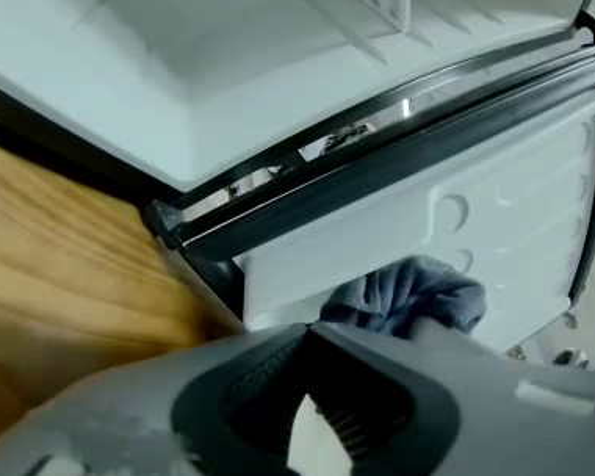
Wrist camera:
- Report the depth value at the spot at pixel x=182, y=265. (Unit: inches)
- Approximately 8.3 in
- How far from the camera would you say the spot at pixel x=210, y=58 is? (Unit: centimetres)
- Approximately 19.1 cm
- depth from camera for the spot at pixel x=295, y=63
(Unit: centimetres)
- Approximately 15.6 cm
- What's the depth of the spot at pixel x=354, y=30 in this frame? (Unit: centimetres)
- Approximately 14.5 cm
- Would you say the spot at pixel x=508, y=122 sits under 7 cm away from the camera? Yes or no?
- No
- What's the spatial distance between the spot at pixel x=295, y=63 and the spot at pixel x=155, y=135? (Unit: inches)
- Approximately 4.8 in
